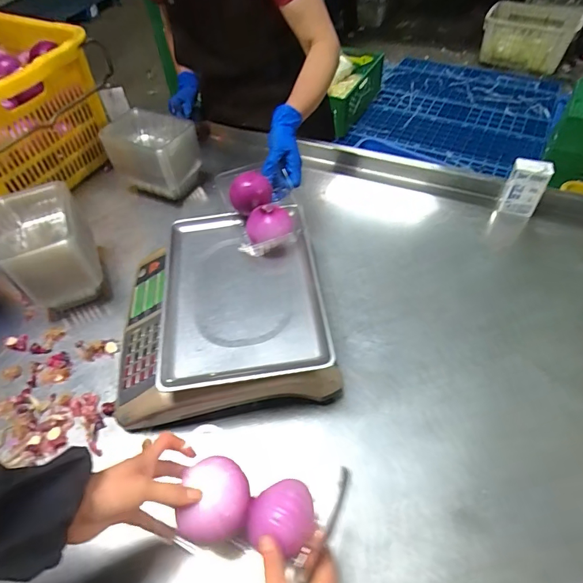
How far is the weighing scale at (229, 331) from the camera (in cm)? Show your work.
Edge pixels: (118, 371), (341, 372)
True size ≈ 37.5 cm
Apparent size = √((341 - 118)² + (372 - 371)²) = 223 px
Focal length ≈ 400 px
Depth = focal length × true size / apparent size = 400 × 37.5 / 223 = 67.3 cm
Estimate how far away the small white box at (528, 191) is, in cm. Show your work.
Edge pixels: (537, 160), (512, 215)
True size ≈ 12.3 cm
Apparent size = √((537 - 512)² + (215 - 160)²) = 60 px
Depth = focal length × true size / apparent size = 400 × 12.3 / 60 = 82.0 cm
